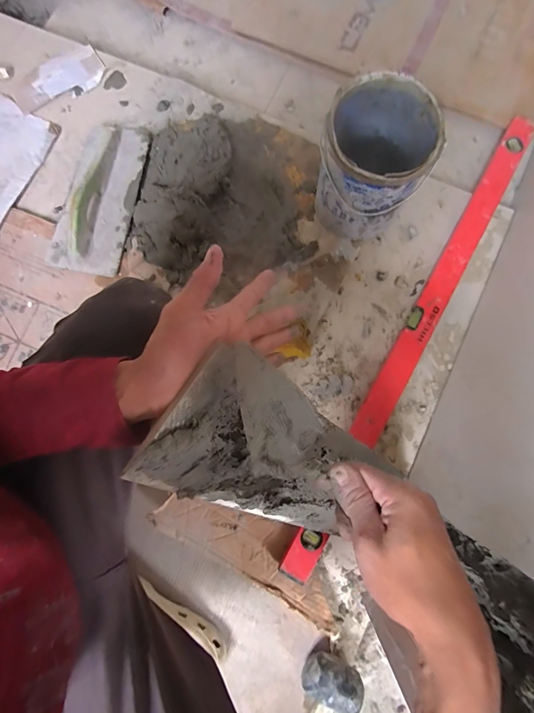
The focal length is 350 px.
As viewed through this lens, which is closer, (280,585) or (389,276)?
(280,585)

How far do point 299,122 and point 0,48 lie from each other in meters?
0.667

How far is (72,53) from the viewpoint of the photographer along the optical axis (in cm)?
77.6

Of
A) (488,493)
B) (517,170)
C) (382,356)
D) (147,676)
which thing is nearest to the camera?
(147,676)

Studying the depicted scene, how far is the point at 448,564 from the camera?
0.217 meters

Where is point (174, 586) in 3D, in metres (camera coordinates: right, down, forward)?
(-0.161, 0.399, 0.613)

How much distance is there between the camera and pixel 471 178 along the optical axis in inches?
29.53

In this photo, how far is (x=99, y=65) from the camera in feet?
2.525

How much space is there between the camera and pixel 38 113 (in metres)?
0.749

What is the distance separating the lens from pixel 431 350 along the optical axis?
2.175ft

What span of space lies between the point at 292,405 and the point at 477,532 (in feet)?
0.922

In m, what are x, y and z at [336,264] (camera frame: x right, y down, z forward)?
(0.136, -0.180, 0.689)

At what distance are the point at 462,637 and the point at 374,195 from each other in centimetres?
54.6

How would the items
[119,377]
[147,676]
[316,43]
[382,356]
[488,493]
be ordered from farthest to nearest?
1. [316,43]
2. [382,356]
3. [488,493]
4. [147,676]
5. [119,377]

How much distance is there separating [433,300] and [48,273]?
746mm

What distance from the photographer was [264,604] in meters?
0.611

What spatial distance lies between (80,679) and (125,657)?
0.137 ft

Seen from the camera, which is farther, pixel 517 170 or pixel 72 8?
pixel 72 8

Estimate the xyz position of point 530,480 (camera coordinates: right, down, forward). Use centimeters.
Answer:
(26.7, 12.6, 35.8)

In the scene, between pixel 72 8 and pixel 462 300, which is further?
pixel 72 8

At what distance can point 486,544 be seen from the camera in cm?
38.3

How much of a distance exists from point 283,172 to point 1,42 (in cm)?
68.2

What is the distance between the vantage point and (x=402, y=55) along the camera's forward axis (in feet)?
2.630
